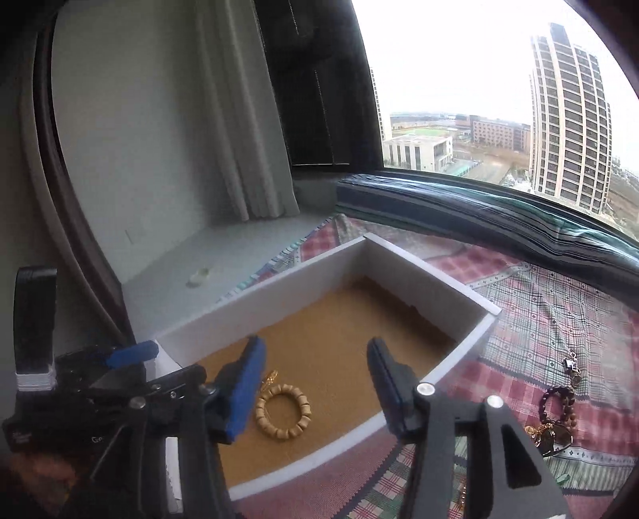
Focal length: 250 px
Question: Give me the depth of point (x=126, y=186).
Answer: Approximately 0.706 m.

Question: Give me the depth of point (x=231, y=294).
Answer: Approximately 0.595 m.

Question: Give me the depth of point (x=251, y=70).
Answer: Approximately 0.604 m.

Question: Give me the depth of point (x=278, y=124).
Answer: Approximately 0.716 m.

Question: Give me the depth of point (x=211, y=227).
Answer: Approximately 1.025 m.

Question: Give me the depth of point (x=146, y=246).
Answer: Approximately 0.854 m.

